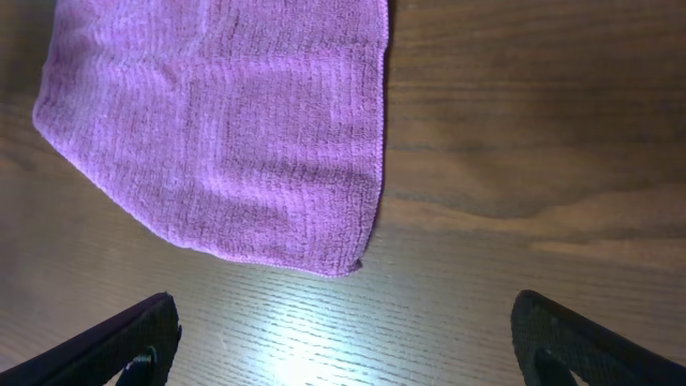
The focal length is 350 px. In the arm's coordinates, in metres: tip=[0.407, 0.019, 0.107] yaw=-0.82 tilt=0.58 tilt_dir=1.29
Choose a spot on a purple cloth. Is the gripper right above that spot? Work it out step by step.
Purple cloth: pixel (210, 101)
Spot straight below the gripper: (403, 261)
Gap right in the image ≈ -0.135 m
Gap up in the image ≈ 0.108 m
Image right, in the arm's axes = (cos(yaw), sin(yaw)) = (cos(-0.82), sin(-0.82)) = (0.682, -0.731)
Image up, in the arm's axes = (-sin(yaw), cos(yaw)) = (0.731, 0.682)
Move = gap right × image right + gap up × image up = -0.135 × (0.682, -0.731) + 0.108 × (0.731, 0.682) = (-0.013, 0.172) m
Target = tip + move = (0.407, 0.019) + (-0.013, 0.172) = (0.394, 0.191) m
Distance to move = √((-0.013)² + 0.172²) = 0.172 m
Lined up (within 0.02 m)? 0.172 ≥ 0.02, so no
